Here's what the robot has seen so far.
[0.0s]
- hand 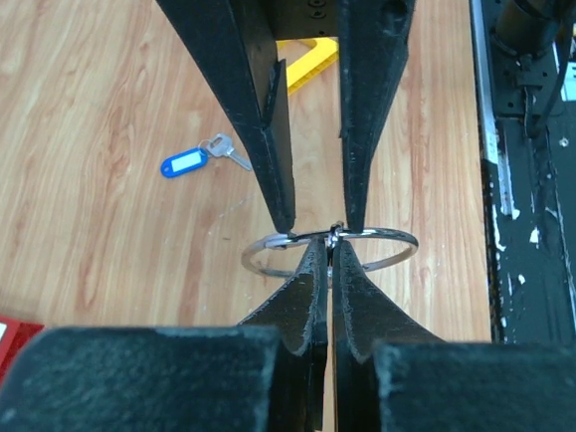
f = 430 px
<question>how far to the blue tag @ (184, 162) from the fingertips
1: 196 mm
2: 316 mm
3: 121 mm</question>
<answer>2</answer>
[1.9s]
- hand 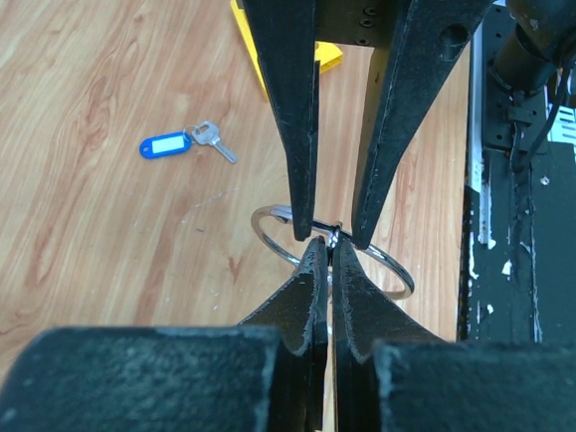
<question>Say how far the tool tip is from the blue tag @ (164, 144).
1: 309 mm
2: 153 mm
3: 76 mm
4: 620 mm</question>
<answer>1</answer>
